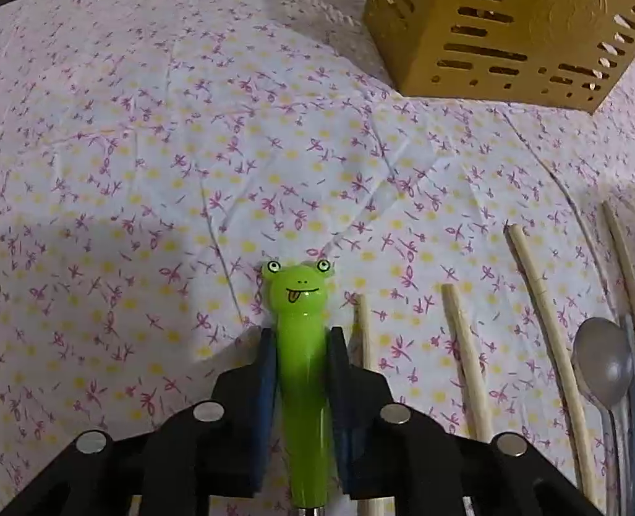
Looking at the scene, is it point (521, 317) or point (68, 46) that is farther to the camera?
point (68, 46)

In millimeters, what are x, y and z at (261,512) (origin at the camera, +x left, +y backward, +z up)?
(17, -103, -82)

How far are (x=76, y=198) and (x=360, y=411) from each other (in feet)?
0.44

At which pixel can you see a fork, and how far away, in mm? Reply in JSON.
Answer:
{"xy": [301, 380], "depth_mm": 105}

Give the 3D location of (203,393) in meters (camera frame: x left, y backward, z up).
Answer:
(0.036, -0.115, -0.044)

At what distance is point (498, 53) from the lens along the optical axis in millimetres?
151

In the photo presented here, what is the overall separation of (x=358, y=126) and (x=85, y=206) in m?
0.12

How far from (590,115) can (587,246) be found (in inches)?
4.29

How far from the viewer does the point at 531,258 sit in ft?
0.47

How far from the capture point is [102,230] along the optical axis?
5.11 inches

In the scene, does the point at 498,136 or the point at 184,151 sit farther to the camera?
the point at 498,136

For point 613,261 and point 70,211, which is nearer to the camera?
point 70,211

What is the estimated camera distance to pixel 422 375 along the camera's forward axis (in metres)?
0.13

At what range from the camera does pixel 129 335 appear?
11.8 centimetres

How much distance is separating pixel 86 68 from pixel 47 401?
0.17 meters

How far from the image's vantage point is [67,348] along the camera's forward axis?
0.367 feet

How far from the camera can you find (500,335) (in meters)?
0.13

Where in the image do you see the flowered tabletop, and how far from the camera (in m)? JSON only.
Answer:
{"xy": [83, 164], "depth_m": 0.139}

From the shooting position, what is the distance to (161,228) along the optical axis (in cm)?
13.3
